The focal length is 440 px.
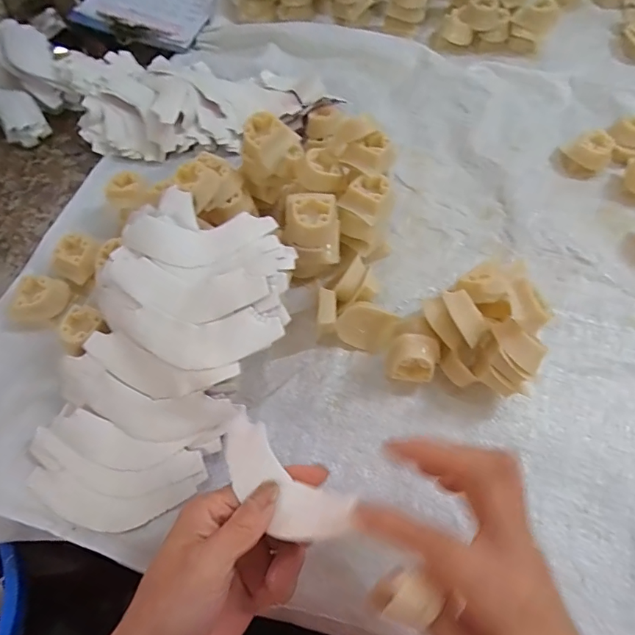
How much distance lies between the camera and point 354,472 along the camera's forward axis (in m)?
0.325

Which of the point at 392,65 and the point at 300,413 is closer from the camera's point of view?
the point at 300,413

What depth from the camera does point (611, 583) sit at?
0.289 metres

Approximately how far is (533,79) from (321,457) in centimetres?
51.3

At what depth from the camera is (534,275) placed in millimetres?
403

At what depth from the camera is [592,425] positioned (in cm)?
33.9

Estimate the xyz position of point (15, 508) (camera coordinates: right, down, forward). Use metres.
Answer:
(-0.220, 0.139, 0.319)

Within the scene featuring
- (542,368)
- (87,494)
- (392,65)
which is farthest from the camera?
(392,65)

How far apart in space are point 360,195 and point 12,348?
0.318 m

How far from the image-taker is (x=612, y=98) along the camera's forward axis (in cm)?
51.5

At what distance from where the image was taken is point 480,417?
0.342 metres

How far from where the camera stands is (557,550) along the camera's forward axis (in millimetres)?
300

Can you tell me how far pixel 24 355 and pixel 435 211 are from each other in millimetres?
401

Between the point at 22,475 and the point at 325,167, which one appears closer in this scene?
the point at 22,475

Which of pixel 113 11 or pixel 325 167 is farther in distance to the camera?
pixel 113 11

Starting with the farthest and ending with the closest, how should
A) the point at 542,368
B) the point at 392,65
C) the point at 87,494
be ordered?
the point at 392,65 → the point at 542,368 → the point at 87,494

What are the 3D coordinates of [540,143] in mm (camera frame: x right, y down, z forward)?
(249, -194, 488)

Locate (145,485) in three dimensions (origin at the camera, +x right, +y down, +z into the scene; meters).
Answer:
(-0.121, 0.118, 0.308)

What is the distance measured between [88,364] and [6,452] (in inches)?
3.66

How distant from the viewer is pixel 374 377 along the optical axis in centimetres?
36.0

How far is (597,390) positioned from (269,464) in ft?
0.901

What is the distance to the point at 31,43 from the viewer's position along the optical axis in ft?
1.738

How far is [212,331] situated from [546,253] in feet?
1.040
